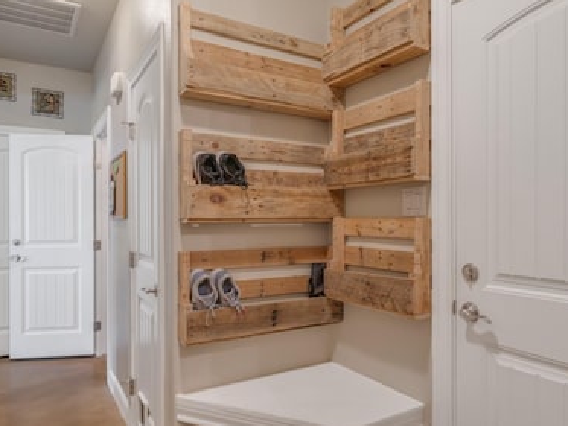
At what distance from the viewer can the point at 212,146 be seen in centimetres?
187

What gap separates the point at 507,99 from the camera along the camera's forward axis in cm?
143

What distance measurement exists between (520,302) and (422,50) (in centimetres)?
94

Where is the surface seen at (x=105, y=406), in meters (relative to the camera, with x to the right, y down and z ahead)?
(-1.16, 1.28, 2.92)

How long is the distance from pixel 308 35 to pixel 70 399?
276 centimetres

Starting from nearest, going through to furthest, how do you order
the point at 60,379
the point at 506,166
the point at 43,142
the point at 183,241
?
the point at 506,166 → the point at 183,241 → the point at 60,379 → the point at 43,142

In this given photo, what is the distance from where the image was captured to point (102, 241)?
4008 mm

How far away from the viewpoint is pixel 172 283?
1.84 meters

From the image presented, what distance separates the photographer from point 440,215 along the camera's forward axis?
1.61 m

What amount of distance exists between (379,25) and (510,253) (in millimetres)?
988

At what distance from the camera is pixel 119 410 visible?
2856 mm

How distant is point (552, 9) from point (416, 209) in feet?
2.42

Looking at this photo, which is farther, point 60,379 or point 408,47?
point 60,379

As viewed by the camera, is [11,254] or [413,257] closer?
[413,257]

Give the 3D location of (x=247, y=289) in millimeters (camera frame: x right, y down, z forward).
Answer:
(-154, 333, 1927)

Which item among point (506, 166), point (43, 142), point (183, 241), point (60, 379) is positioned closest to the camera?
point (506, 166)

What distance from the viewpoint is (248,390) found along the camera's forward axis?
6.00 feet

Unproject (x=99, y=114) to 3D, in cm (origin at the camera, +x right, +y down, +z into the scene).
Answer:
(-152, -80, 389)

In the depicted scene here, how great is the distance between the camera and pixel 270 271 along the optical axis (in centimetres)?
203

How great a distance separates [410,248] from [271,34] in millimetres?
1104

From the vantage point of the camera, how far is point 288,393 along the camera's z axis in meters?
1.79

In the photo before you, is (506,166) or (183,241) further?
(183,241)

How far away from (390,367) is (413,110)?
1.03 metres
